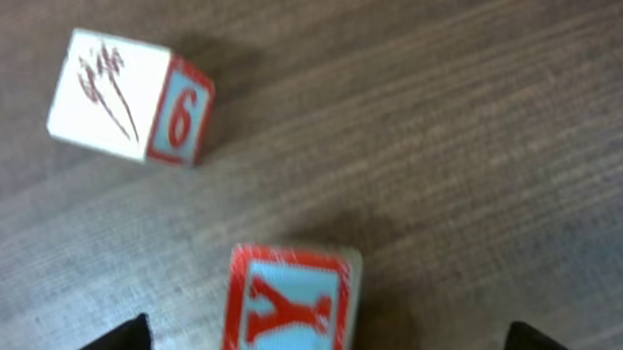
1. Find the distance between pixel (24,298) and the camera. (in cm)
Somewhere near 15.4 cm.
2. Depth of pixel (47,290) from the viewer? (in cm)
The depth is 15.3 cm.
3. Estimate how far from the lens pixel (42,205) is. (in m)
It's roughly 0.156 m from the lens.
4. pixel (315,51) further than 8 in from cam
No
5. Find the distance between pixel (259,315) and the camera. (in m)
Around 0.112 m.
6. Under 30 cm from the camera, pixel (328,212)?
Yes
